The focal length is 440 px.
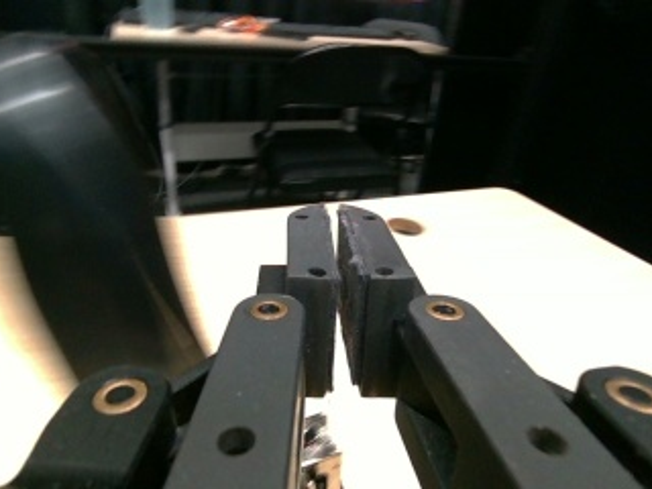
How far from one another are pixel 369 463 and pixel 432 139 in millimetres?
1210

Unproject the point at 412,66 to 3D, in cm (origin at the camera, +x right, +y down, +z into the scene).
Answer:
(23.8, -49.4, 123.7)

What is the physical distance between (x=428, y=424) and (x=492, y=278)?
446 millimetres

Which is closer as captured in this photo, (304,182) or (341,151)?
(304,182)

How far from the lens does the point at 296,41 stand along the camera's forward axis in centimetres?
125.4

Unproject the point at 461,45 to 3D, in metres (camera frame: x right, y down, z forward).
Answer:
(0.369, -0.544, 1.228)

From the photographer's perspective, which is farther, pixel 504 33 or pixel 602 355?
pixel 504 33

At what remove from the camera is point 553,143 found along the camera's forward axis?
1338mm

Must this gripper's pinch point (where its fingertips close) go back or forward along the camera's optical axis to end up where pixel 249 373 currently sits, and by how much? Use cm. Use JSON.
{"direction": "back", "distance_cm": 5.3}

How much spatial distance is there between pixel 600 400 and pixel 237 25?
151.6 cm

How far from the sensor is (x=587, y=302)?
18.44 inches

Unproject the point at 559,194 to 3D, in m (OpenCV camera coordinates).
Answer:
(0.684, -0.147, 1.336)

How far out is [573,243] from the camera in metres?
0.58

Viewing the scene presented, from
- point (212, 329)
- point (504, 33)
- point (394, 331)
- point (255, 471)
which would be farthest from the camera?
point (504, 33)

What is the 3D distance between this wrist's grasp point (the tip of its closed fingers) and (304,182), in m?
1.18

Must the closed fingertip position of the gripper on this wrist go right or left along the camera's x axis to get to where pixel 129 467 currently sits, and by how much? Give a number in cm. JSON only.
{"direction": "left", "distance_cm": 2.5}

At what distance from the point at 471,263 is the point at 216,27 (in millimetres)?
1216

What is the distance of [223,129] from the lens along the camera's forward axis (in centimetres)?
170.4

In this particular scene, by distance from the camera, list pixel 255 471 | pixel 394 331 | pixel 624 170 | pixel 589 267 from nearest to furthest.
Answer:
pixel 255 471 < pixel 394 331 < pixel 589 267 < pixel 624 170

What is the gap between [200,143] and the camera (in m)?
1.67

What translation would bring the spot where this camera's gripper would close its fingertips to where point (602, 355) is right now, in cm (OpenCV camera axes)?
(23.7, 9.5, 28.5)

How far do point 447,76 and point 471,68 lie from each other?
2.60 inches

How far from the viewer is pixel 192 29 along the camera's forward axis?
1303 millimetres

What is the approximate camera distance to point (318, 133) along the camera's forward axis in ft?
5.12

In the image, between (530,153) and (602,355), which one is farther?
(530,153)

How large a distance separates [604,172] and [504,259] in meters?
0.88

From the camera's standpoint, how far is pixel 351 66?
3.753 ft
